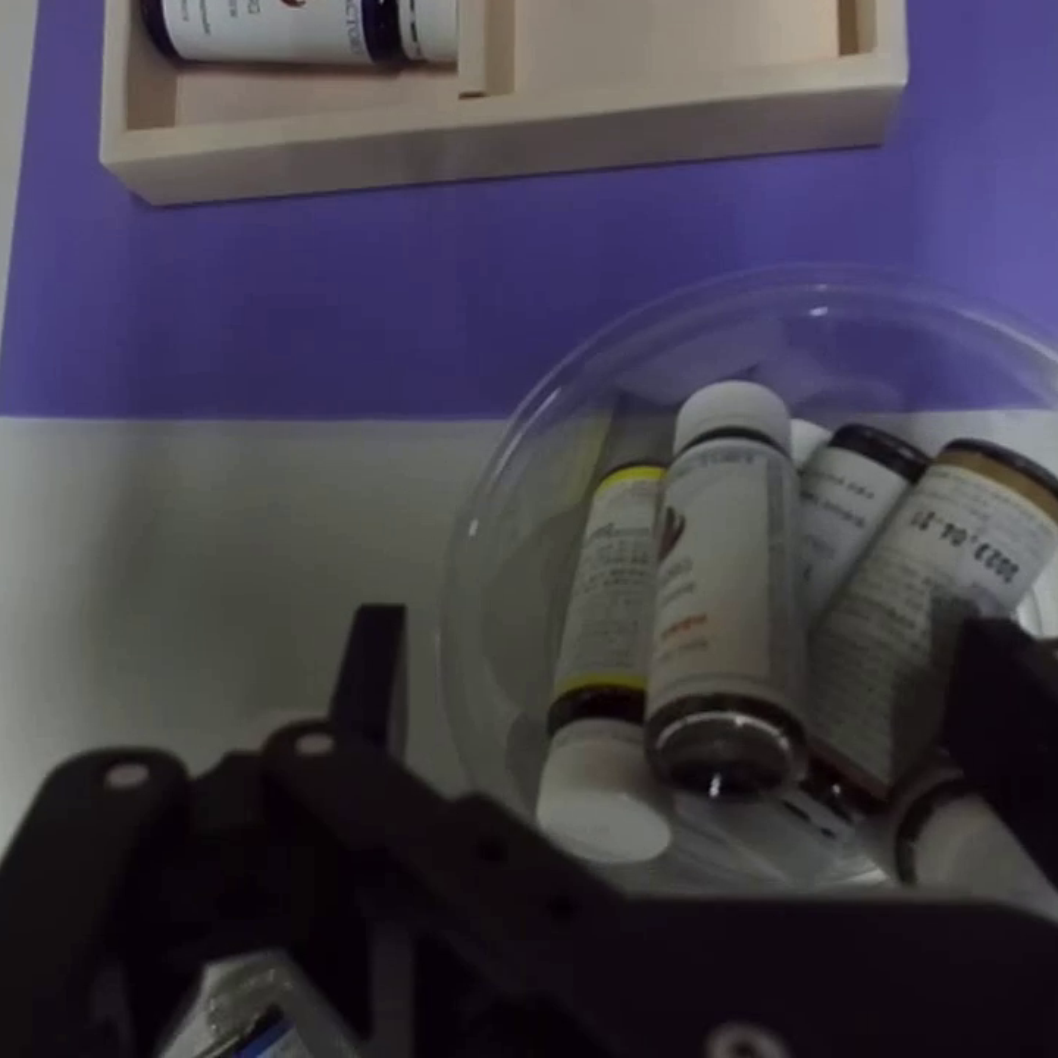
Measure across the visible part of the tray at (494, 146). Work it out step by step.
Actual size ≈ 17.9 cm
Opposite edges: (102, 102), (894, 102)
Apparent size = 894 − 102 = 792 px
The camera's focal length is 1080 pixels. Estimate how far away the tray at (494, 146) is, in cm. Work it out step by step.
Distance from the camera = focal length × actual size / apparent size = 1080 × 17.9 / 792 = 24.4 cm
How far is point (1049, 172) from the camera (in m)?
0.24
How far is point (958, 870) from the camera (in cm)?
15.0
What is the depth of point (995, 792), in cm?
15.0
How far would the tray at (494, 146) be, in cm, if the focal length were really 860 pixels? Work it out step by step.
Distance from the camera = focal length × actual size / apparent size = 860 × 17.9 / 792 = 19.4 cm
